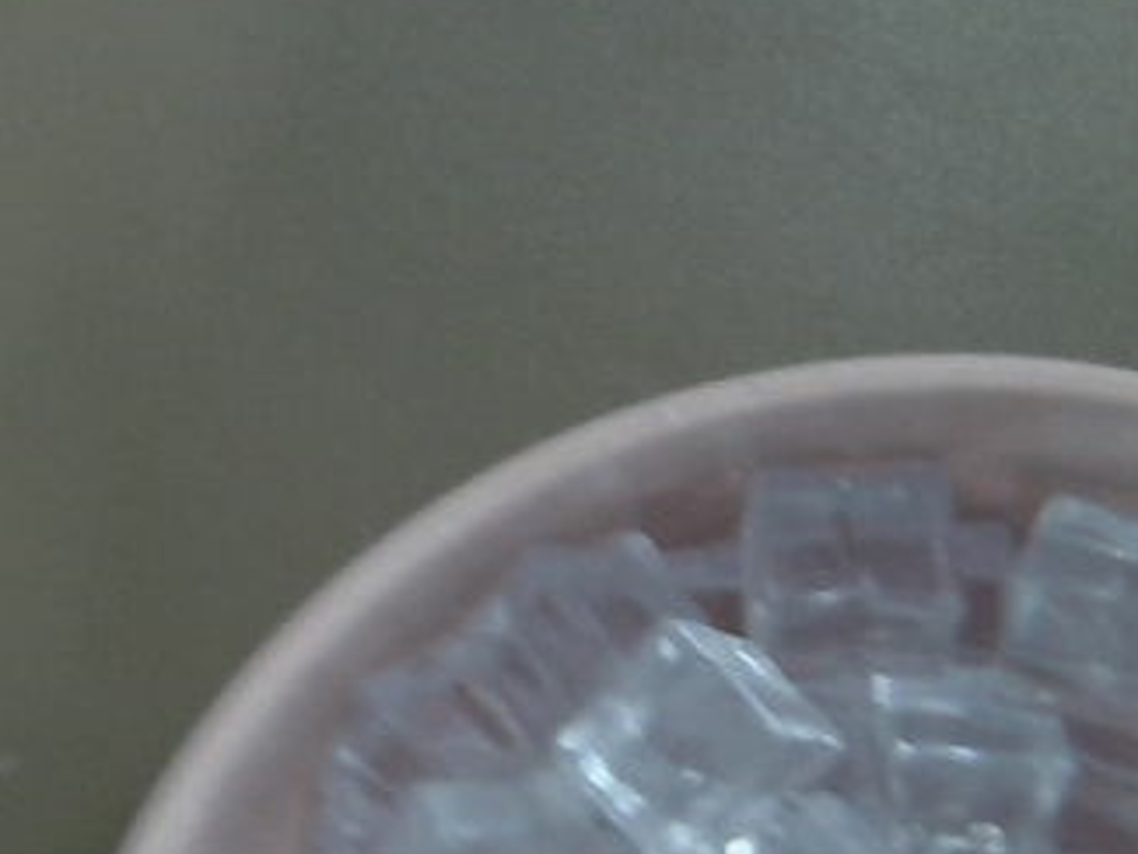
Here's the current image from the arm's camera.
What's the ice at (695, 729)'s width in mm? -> 28 millimeters
